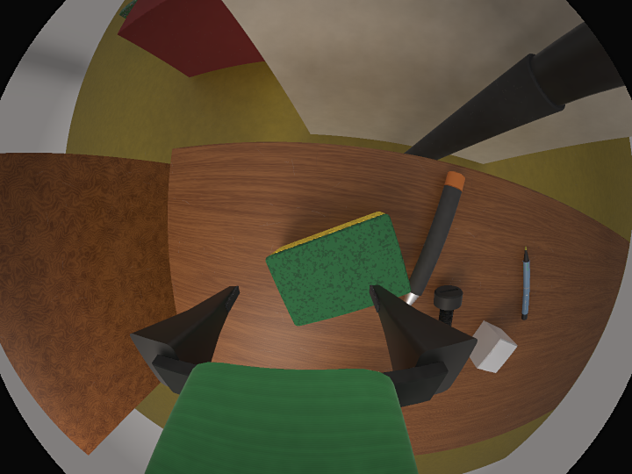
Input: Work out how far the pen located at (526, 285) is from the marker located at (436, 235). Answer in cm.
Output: Around 16.4 centimetres, point to point.
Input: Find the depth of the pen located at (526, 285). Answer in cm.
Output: The camera is 16.9 centimetres from the pen located at (526, 285).
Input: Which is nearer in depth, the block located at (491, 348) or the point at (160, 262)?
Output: The block located at (491, 348).
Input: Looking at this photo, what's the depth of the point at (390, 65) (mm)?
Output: Around 372 millimetres.
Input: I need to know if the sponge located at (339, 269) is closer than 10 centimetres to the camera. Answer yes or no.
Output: No
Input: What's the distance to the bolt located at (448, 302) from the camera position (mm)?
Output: Maybe 167 millimetres.
